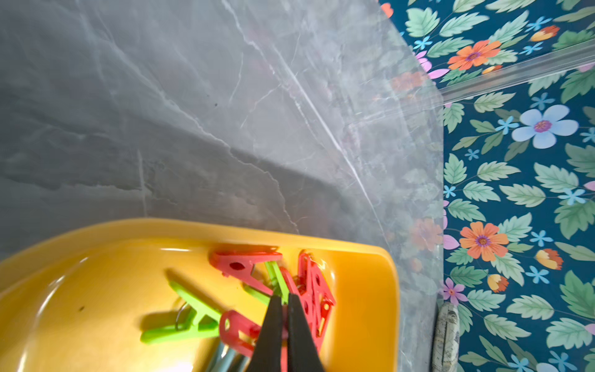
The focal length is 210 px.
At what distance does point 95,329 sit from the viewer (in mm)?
102

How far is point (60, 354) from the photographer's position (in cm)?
9.4

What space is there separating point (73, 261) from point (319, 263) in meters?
0.17

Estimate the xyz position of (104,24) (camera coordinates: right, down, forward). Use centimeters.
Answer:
(-9.8, -8.2, 11.1)

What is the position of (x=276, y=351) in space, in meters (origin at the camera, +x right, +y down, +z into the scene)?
(-0.003, 0.047, 0.063)

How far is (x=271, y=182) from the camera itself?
0.586ft

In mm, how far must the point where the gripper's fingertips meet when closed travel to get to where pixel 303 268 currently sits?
97

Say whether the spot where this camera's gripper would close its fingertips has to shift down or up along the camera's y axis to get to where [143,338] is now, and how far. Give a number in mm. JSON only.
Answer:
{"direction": "down", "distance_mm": 27}

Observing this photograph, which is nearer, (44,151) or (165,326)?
(44,151)

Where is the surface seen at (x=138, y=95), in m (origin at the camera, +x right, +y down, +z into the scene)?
(-0.086, -0.049, 0.120)

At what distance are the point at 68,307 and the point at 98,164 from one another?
0.06m

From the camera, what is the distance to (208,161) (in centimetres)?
14.4

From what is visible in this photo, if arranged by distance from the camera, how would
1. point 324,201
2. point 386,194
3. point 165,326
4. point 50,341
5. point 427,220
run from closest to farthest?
point 50,341 → point 165,326 → point 324,201 → point 386,194 → point 427,220

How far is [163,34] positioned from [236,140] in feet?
0.24

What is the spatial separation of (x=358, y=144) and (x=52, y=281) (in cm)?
28.3

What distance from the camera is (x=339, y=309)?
0.20 meters

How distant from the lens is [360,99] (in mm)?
280

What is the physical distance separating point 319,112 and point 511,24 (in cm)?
46.1

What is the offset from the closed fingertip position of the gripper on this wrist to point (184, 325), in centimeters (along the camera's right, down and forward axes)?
(-6.2, 2.7, 2.9)

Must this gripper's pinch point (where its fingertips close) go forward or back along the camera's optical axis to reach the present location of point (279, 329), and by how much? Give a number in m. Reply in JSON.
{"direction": "back", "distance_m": 0.024}

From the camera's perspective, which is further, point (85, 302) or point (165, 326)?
point (165, 326)

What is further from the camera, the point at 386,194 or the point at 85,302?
the point at 386,194

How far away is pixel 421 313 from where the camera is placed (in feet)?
1.33

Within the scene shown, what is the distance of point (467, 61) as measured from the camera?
1.534 feet

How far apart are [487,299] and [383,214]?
1.452ft

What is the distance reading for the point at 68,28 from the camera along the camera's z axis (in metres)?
0.10

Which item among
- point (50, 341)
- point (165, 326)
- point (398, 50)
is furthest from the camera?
point (398, 50)
